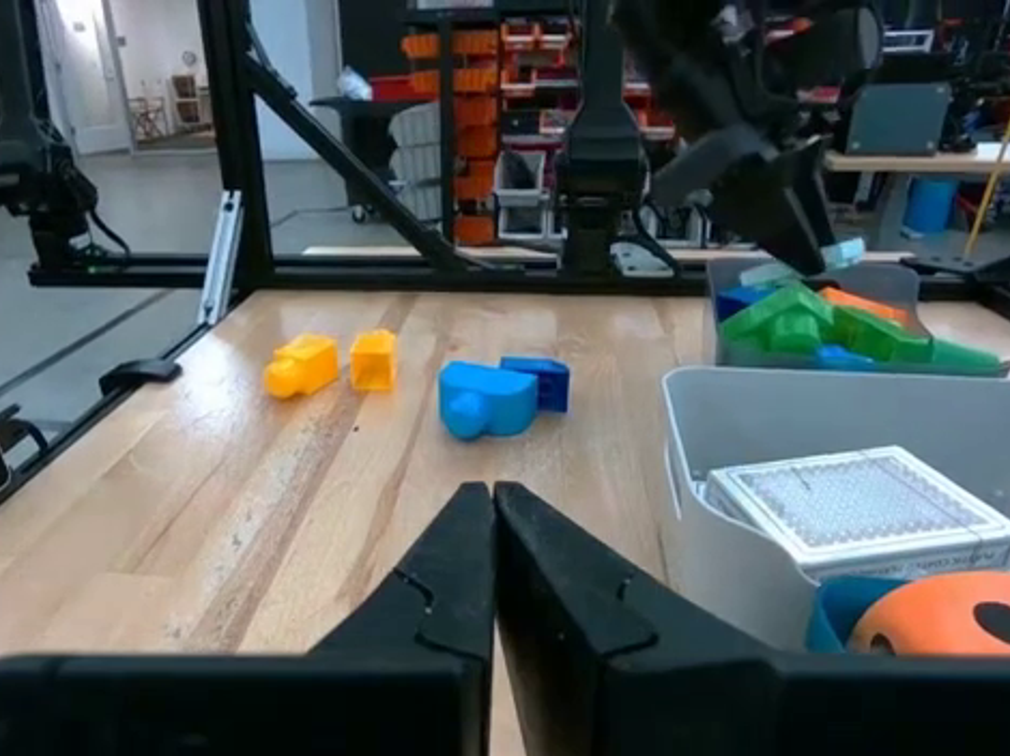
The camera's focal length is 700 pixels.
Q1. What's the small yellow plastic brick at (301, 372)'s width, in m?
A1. Approximately 0.054 meters.

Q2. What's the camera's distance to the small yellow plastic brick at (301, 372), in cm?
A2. Roughly 52.2 centimeters from the viewpoint.

